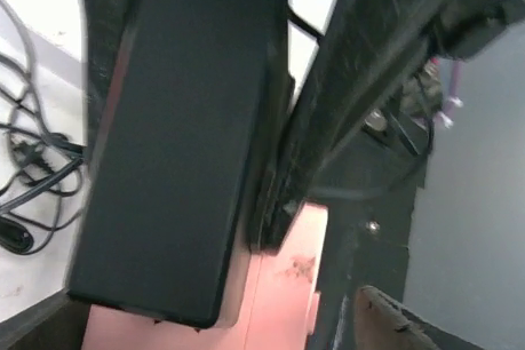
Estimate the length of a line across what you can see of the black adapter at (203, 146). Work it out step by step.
Actual span ≈ 3.6 cm
Endpoints: (100, 122), (271, 163)
Span in pixels = sqrt((271 - 100)^2 + (163 - 122)^2) = 176 px
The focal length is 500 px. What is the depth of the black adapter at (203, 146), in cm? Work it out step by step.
Depth = focal length * actual span / span in pixels = 500 * 3.6 / 176 = 10.2 cm
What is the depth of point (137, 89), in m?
0.098
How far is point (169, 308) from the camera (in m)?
0.091
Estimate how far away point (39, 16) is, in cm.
30.7
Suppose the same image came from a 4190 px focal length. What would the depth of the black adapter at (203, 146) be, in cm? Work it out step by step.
Depth = focal length * actual span / span in pixels = 4190 * 3.6 / 176 = 85.7 cm
